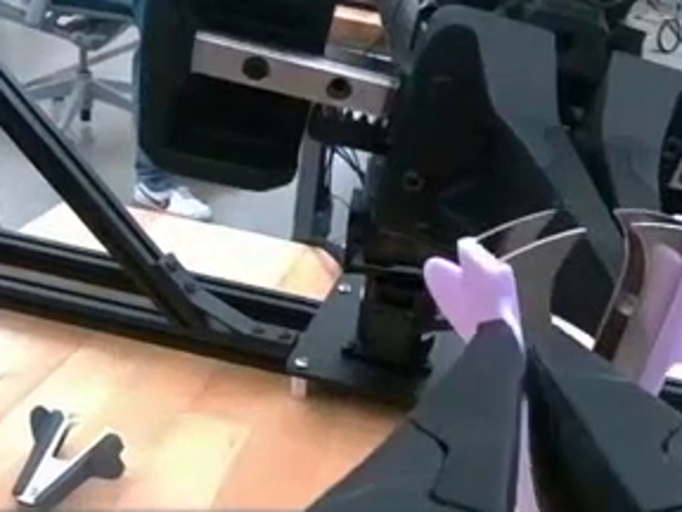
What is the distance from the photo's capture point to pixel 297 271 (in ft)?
2.192

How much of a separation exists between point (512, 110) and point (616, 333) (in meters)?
0.059

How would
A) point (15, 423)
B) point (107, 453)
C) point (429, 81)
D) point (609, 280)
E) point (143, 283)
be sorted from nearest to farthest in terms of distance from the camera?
point (609, 280) < point (429, 81) < point (107, 453) < point (15, 423) < point (143, 283)

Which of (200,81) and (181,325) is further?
(181,325)

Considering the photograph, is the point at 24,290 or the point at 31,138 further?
the point at 24,290

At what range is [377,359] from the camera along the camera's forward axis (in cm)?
52.8

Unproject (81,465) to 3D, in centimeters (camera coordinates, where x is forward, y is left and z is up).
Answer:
(43.8, 13.6, -11.2)

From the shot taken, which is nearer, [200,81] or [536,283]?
[536,283]

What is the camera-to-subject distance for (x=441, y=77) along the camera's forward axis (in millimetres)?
183

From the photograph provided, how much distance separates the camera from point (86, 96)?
9.608ft

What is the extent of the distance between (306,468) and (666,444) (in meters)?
0.421

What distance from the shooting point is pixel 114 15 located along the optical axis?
273.0cm

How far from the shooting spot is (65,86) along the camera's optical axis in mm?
2954

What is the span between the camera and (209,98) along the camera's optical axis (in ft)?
0.634

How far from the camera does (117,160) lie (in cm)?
270.9

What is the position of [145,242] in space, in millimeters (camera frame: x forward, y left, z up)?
(539, 128, 9)

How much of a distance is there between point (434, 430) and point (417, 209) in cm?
13.0

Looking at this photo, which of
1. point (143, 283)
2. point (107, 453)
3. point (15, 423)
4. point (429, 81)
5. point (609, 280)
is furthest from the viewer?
point (143, 283)

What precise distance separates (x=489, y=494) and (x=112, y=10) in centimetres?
290.3

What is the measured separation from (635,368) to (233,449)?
1.244ft

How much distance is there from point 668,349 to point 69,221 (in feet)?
2.120

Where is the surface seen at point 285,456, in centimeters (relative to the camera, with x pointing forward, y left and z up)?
(47.9, 3.2, -12.1)

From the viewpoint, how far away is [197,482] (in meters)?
0.456
